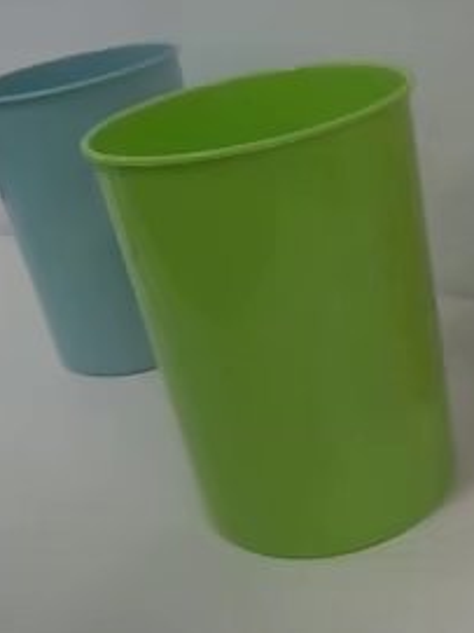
Straight-line distance, the light blue bin seen at (x=75, y=206) to the spot at (x=465, y=202)? A rough figure will do. Write numbers in words.
Two hundred seventy millimetres.
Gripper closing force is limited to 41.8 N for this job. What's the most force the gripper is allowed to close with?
41.8 N
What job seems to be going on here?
No clear task can be seen, as the containers are just standing on a pale surface.
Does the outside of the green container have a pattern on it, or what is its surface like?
No pattern; smooth and plain
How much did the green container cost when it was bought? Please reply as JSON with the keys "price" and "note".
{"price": null, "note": "The photo can't show what it cost."}
